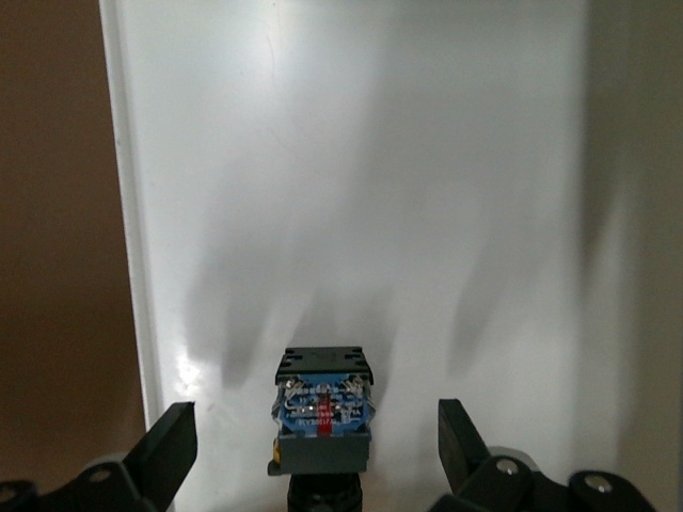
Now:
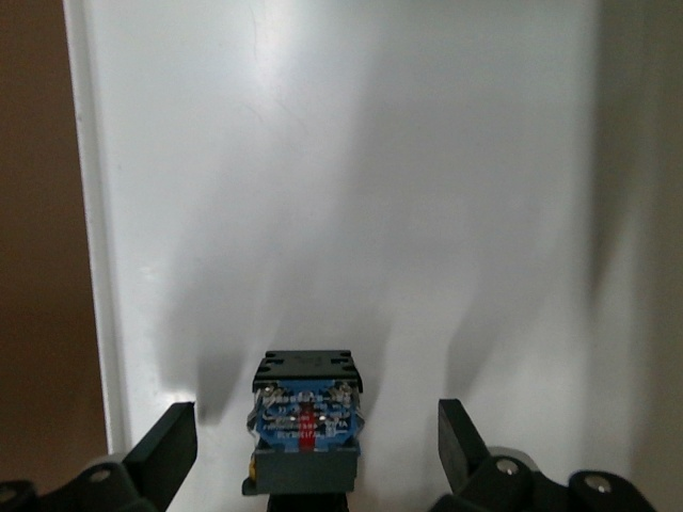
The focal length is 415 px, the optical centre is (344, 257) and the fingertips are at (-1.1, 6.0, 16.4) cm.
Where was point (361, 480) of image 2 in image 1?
[372, 461]
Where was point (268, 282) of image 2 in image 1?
[286, 284]
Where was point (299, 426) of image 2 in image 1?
[317, 414]
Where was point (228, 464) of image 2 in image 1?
[254, 448]
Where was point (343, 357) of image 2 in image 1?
[355, 353]
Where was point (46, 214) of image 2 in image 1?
[90, 228]
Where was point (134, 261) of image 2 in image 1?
[167, 269]
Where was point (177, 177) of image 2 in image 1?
[204, 193]
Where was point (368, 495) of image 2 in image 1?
[379, 474]
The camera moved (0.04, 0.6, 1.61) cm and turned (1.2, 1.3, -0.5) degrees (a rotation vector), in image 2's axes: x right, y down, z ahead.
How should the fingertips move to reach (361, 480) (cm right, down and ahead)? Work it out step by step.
Same point in image 1: (372, 461)
Lens distortion: small
With the camera's turn undone = (372, 461) rotated by (-1.2, -1.3, 0.5) degrees = (361, 472)
Parallax in y = 472 − 480 = -8 px, too small to triangulate
Depth ≈ 16.4 cm
Right of the camera = (x − centre x) × depth / focal length = (361 − 344) × 16.4 / 415 = 0.7 cm
Down from the camera = (y − centre y) × depth / focal length = (480 − 257) × 16.4 / 415 = 8.8 cm
From the fingertips = (right, down, depth) − fingertips = (0.7, 8.8, 16.4) − (-1.1, 6.0, 16.4) = (1.8, 2.8, 0.0) cm
Between the fingers? no
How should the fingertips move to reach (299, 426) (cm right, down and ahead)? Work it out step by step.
Same point in image 1: (317, 414)
Lens distortion: small
With the camera's turn undone = (317, 414) rotated by (-1.2, -1.3, 0.5) degrees = (306, 424)
Parallax in x = 306 − 299 = 7 px, too small to triangulate
Depth ≈ 12.8 cm
Right of the camera = (x − centre x) × depth / focal length = (299 − 344) × 12.8 / 415 = -1.4 cm
Down from the camera = (y − centre y) × depth / focal length = (426 − 257) × 12.8 / 415 = 5.2 cm
From the fingertips = (right, down, depth) − fingertips = (-1.4, 5.2, 12.8) − (-1.1, 6.0, 16.4) = (-0.3, -0.8, -3.6) cm
Between the fingers? maybe
